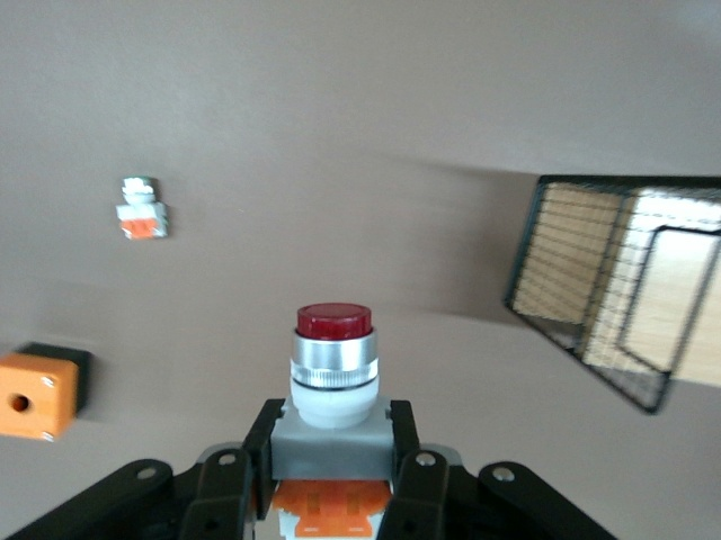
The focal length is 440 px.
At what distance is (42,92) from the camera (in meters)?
0.44

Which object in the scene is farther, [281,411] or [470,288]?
[470,288]

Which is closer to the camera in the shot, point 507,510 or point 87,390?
point 507,510

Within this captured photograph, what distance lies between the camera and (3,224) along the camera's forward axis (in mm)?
466

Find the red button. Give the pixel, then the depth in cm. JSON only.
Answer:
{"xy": [334, 372], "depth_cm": 12.9}

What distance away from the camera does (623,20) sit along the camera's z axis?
0.46 metres

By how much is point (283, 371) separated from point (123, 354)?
18.7cm

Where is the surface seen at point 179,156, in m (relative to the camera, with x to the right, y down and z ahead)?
(-0.196, -0.125, 0.461)

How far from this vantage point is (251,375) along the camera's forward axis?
52.4cm

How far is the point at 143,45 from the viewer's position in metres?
0.43

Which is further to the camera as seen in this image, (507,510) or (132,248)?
(132,248)

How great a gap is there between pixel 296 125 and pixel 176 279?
8.58 inches

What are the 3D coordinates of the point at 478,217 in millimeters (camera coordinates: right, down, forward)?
(130, -65, 497)

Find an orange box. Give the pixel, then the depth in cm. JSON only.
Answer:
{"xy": [39, 393], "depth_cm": 44.7}

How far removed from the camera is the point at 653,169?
19.52 inches

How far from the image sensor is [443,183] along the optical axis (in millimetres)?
485

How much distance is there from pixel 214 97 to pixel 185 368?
30.8cm

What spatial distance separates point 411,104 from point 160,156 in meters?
0.27

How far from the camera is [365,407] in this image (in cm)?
13.6
